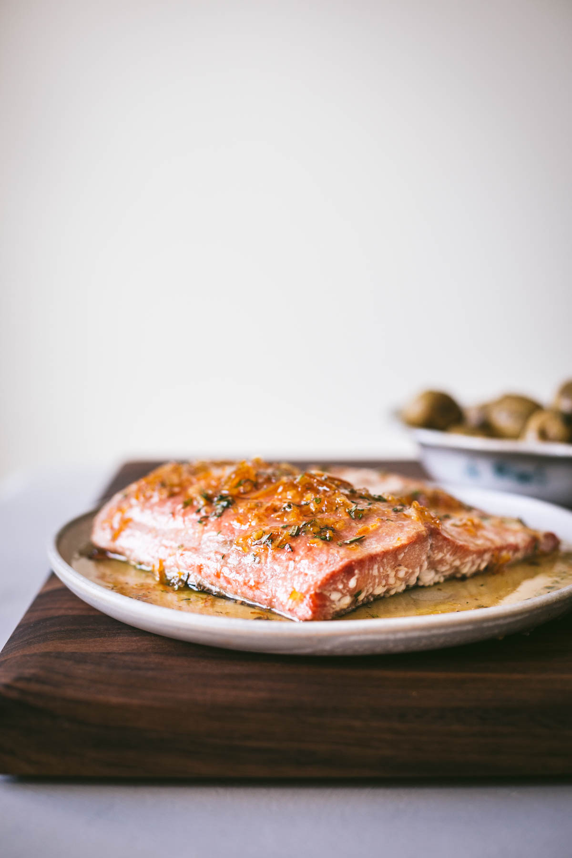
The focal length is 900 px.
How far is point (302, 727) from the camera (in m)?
0.31
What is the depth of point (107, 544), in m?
0.43
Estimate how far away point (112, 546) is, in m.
0.42
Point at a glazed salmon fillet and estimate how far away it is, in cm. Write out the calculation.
Location: (301, 535)
Opposite edges: (95, 524), (555, 545)
Apparent size = sqrt((555 - 95)^2 + (545 - 524)^2) = 460 px
Physical size ≈ 20.0 cm
Distance = focal length * physical size / apparent size = 900 * 20.0 / 460 = 39.1 cm
